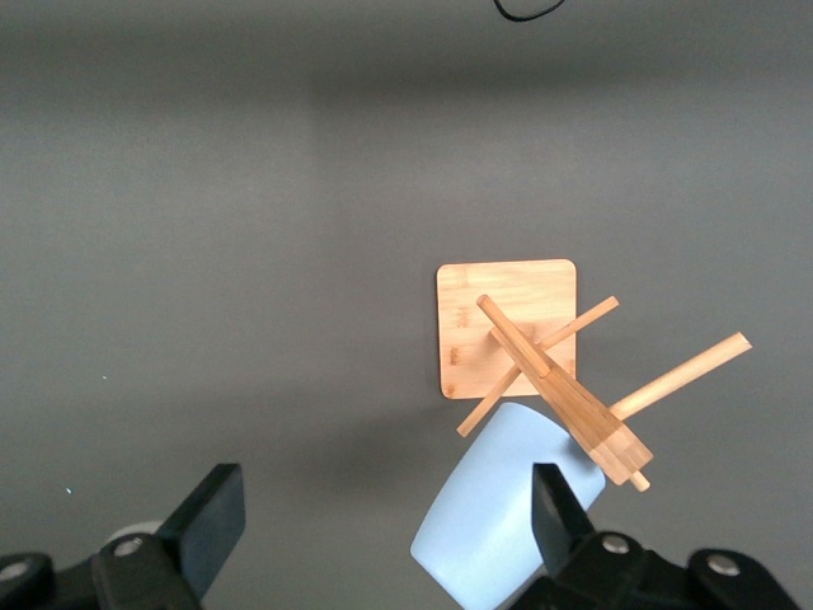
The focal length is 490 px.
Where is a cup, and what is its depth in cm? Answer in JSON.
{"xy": [502, 522], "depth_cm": 26.1}
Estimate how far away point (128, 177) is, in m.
0.566
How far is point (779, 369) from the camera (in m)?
0.608
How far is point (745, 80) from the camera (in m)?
0.561
